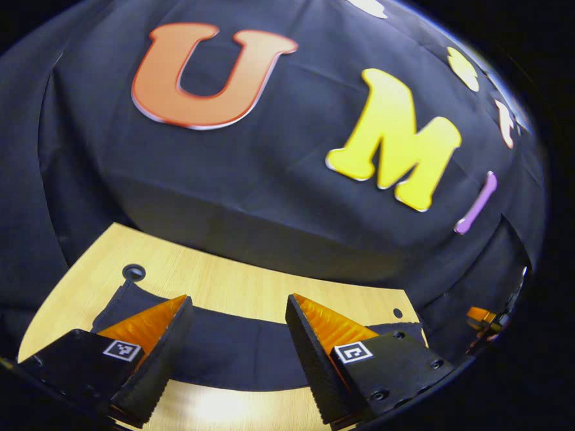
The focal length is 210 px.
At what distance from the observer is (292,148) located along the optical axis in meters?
0.389

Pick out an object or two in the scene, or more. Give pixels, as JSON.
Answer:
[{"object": "tabletop", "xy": [215, 407]}]

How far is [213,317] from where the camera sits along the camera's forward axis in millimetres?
365

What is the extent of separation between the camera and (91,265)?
1.063 ft

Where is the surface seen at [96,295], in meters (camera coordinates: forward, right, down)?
(0.274, -0.401, 0.204)

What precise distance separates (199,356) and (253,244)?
0.319m

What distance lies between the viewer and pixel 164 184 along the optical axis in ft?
1.240

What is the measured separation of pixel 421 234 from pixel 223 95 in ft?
2.111

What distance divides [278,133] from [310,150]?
0.243 feet

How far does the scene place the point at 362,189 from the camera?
0.443m

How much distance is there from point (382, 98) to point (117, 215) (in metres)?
0.722

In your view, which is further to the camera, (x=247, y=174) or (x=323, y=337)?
(x=247, y=174)

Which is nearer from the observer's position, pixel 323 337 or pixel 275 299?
pixel 323 337

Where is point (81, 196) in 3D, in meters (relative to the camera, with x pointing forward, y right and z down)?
(0.349, -0.547, -0.064)

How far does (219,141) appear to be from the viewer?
0.361 m

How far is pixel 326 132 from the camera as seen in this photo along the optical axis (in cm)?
38.1

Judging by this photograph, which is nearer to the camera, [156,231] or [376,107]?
[376,107]

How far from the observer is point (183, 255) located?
1.590ft
